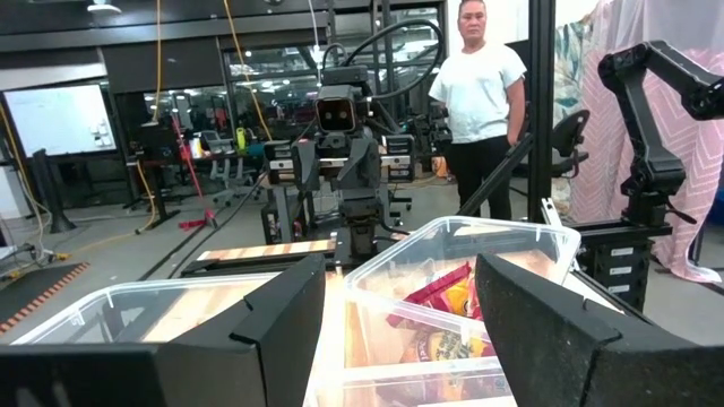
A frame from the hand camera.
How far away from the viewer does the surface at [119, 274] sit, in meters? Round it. Maybe 3.0 metres.
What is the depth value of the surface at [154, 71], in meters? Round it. Approximately 4.3 metres.
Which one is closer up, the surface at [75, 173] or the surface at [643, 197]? the surface at [643, 197]
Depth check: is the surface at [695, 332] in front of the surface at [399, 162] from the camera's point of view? No.
